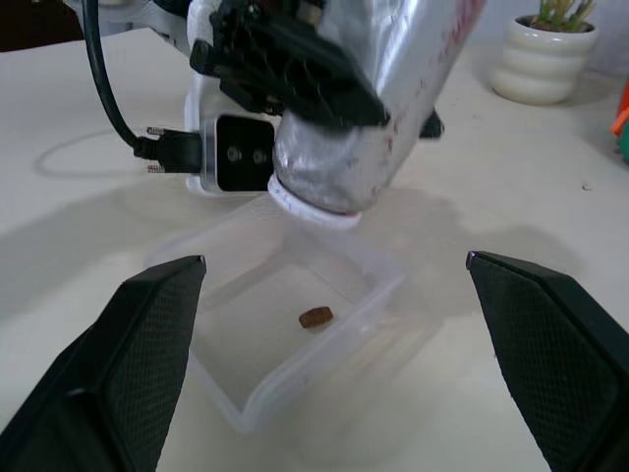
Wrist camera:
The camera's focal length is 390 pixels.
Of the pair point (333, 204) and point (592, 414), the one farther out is point (333, 204).
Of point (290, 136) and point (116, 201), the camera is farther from point (116, 201).
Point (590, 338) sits 2.4 in from the camera.
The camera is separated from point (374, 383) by 7.9 in.
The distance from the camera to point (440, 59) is 5.3 in.
